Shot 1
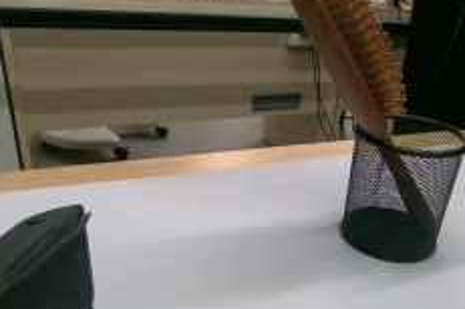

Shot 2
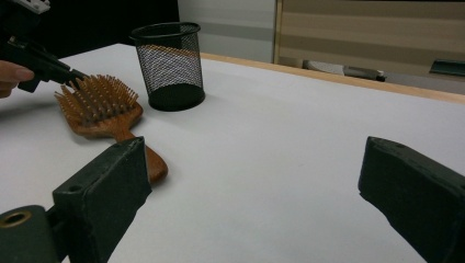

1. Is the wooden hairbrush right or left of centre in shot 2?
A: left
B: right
A
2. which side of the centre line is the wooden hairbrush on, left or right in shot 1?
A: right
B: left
A
